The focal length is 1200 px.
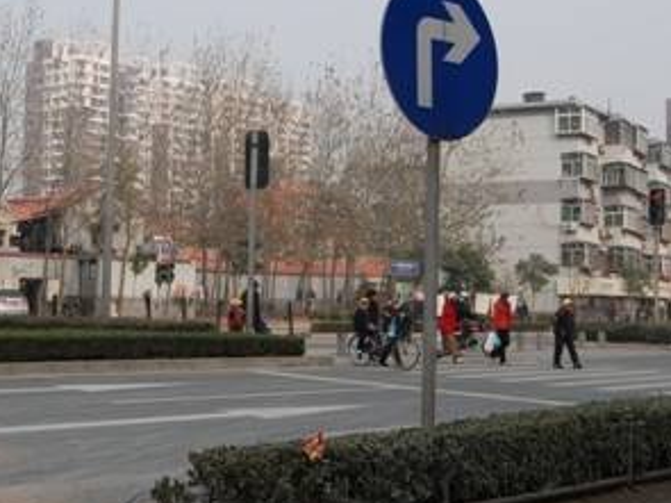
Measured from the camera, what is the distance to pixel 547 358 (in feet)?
104

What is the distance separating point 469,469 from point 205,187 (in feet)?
137

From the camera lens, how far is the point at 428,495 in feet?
23.5

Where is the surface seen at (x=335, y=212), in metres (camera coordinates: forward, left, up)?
(50.25, 0.02, 1.62)

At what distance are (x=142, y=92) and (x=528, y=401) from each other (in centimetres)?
3447

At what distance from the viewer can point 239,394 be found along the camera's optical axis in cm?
1710

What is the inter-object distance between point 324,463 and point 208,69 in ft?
139

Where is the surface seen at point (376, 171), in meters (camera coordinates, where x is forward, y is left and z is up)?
(49.42, -1.65, 3.27)

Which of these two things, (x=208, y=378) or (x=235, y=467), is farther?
(x=208, y=378)

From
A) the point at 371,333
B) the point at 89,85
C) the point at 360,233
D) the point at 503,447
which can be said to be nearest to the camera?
the point at 503,447

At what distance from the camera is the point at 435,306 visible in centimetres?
732

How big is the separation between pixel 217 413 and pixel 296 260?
135ft

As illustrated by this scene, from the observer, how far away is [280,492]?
20.8 feet

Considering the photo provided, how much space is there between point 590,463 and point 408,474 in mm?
2071

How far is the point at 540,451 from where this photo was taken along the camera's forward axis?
8.02 meters

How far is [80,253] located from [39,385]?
111 ft

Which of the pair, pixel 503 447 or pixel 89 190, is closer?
pixel 503 447

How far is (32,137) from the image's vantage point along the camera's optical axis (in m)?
37.7

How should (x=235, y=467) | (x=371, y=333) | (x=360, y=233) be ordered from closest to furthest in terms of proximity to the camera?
(x=235, y=467), (x=371, y=333), (x=360, y=233)

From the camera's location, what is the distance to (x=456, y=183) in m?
53.4

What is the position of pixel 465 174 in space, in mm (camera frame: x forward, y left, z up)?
(55864, -5905, 3568)

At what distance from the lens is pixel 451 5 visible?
704 cm

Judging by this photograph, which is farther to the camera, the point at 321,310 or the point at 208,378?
the point at 321,310
